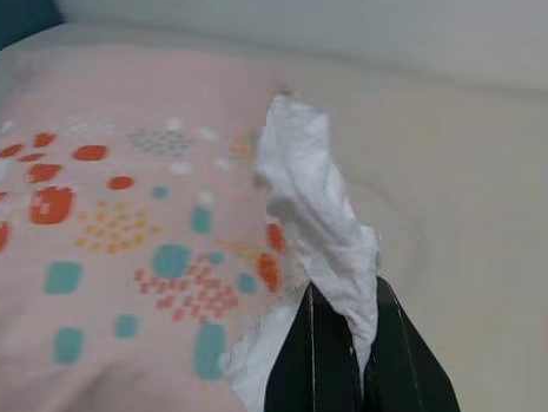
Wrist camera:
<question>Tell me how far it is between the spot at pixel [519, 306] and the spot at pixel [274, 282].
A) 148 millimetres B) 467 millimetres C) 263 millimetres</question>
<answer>C) 263 millimetres</answer>
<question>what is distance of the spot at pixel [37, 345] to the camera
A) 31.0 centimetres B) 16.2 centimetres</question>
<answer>A) 31.0 centimetres</answer>
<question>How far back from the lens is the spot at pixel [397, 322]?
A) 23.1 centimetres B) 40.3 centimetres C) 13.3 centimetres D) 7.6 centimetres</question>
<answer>D) 7.6 centimetres</answer>
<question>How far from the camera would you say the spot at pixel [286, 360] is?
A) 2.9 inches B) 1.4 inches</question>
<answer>A) 2.9 inches</answer>
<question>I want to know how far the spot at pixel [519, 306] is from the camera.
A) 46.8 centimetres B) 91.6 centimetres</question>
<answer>A) 46.8 centimetres</answer>
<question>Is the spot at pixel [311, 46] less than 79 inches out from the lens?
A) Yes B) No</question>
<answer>A) Yes</answer>
